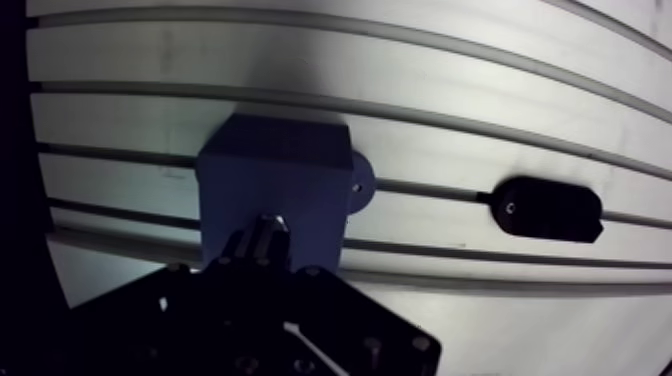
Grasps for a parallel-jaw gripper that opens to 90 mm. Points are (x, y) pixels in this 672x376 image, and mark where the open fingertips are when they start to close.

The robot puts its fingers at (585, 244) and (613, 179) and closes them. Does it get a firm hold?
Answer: No

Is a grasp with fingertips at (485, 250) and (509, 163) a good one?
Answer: No

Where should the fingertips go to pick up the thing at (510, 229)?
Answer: [[541, 248], [562, 165]]

